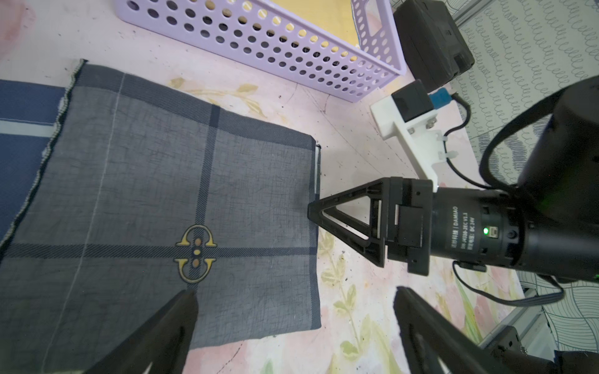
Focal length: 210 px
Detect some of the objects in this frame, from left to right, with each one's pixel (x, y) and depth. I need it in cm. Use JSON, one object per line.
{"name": "purple plastic basket", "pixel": [262, 35], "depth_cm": 21.5}
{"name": "black plastic box", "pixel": [434, 50], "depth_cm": 43.9}

